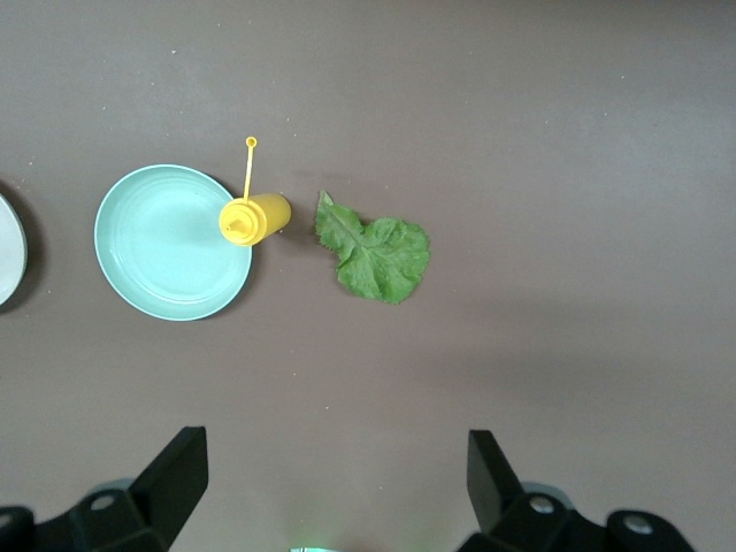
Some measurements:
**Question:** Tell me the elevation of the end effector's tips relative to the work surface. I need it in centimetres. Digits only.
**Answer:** 43.0

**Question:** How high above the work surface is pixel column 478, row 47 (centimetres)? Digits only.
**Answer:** 0.0

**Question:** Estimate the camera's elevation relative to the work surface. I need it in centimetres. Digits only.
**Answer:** 57.7

